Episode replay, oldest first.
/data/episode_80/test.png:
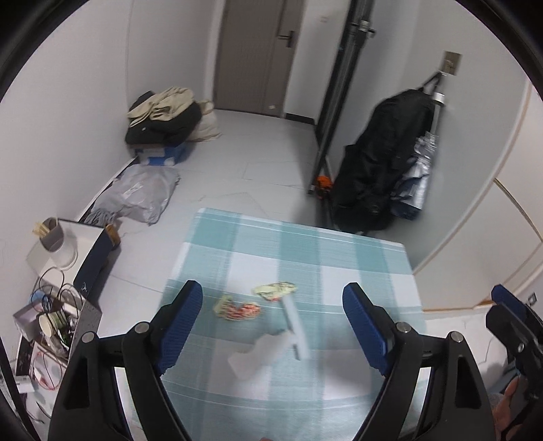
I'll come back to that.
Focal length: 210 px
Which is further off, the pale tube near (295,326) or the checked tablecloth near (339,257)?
The checked tablecloth lies farther out.
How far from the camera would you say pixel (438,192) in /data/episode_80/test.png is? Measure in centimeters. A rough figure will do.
Somewhere near 36 cm.
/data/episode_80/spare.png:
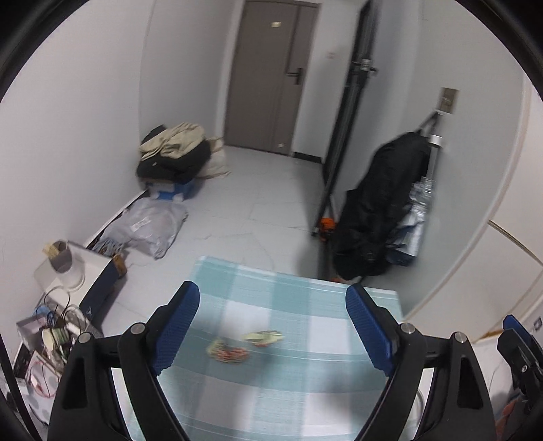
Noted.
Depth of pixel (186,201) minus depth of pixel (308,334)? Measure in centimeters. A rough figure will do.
Around 98 cm deeper.
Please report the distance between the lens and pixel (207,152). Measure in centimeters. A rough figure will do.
125 cm, roughly.
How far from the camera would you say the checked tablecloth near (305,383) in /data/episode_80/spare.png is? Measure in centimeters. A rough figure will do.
Maybe 25 cm.
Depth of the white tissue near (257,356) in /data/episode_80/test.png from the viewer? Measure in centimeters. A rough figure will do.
21 cm from the camera.
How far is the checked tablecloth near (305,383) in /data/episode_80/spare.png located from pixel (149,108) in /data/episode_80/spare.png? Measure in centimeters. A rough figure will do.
Straight line: 146 cm.
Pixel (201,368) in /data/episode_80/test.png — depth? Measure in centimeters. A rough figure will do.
Somewhere near 20 cm.
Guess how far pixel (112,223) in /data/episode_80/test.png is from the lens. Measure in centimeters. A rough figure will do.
Pixel (112,223) in /data/episode_80/test.png sits about 72 cm away.
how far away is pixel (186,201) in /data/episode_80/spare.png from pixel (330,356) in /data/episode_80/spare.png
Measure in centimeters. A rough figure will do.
~126 cm
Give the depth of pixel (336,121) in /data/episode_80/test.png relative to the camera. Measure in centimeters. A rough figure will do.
Roughly 82 cm from the viewpoint.
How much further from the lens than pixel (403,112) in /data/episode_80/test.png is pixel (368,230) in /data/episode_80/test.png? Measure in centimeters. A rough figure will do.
It's 20 cm deeper.
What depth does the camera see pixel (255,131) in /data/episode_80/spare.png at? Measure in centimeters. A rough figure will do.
225 cm or so.
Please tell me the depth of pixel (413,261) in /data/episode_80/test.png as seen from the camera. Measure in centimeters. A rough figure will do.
I'd estimate 42 cm.
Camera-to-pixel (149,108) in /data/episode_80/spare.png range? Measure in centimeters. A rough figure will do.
The camera is 97 cm from pixel (149,108) in /data/episode_80/spare.png.
